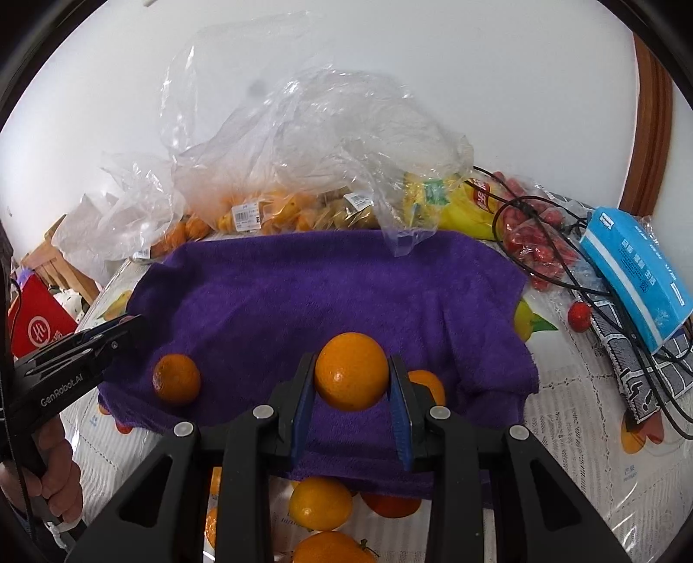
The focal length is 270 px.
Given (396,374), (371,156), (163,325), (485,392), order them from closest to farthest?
(396,374) < (485,392) < (163,325) < (371,156)

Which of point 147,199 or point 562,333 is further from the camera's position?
point 147,199

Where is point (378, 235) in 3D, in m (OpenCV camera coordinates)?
(0.025, -0.056, 0.249)

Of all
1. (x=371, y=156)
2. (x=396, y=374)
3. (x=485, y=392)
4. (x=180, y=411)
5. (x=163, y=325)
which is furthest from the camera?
(x=371, y=156)

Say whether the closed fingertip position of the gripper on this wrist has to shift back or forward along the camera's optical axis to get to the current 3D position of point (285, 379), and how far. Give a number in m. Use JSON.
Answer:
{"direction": "forward", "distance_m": 0.057}

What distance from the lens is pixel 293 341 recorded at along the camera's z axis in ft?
0.693

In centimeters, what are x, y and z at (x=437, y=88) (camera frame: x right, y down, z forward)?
(11.5, -27.9, 26.8)

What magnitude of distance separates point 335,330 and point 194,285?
0.191 m

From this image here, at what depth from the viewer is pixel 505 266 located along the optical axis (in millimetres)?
217

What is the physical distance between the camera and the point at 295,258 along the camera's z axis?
0.274 meters

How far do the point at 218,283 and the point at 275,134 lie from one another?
0.175 metres

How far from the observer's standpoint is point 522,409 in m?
0.120

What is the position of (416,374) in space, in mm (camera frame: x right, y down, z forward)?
(38, 47, 149)

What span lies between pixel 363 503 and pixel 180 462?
0.397ft

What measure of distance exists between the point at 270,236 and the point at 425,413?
0.245m

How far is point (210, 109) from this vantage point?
31.0 cm

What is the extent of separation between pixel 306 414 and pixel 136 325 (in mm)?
153

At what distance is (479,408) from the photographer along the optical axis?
134mm

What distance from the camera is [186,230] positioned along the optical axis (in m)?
0.357

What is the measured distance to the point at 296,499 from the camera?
0.109 meters

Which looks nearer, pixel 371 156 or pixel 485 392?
pixel 485 392

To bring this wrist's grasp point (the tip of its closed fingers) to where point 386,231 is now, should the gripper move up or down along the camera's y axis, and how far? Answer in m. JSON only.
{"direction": "up", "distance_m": 0.091}

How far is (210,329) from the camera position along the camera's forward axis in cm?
22.9

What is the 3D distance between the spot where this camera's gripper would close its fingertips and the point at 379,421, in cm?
5.5

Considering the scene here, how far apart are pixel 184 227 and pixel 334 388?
1.303ft

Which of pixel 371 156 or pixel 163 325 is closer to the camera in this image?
pixel 163 325

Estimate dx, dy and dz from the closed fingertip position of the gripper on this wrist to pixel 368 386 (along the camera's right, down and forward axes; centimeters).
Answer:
(0.5, -0.1, -3.1)
